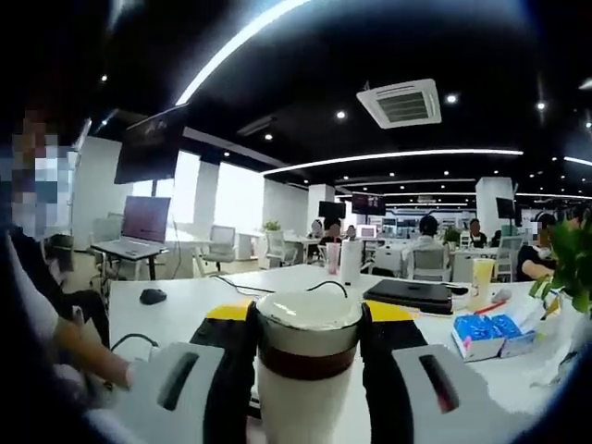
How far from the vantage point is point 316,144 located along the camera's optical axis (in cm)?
411.3

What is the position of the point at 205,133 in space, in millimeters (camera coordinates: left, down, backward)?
(2061, -1657, -3350)

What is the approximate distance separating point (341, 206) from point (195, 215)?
3424mm

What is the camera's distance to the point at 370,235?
3061mm

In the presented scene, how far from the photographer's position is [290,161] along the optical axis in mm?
5275

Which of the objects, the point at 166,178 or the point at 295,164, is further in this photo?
the point at 295,164

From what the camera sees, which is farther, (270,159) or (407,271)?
(270,159)

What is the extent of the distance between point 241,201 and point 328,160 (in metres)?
2.73

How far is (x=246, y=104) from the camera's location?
2.73 meters

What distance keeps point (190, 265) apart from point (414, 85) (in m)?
3.66

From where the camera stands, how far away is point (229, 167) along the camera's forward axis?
511.5cm

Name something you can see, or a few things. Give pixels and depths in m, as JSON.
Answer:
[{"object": "mouse", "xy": [153, 296], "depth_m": 0.411}]

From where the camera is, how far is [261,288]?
0.75m

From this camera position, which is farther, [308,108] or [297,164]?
[297,164]

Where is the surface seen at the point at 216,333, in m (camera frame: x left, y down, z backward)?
(0.039, 0.052, -0.067)

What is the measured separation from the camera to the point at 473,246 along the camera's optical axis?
6.609 feet

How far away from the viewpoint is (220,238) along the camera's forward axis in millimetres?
3150

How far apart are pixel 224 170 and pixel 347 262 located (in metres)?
5.01
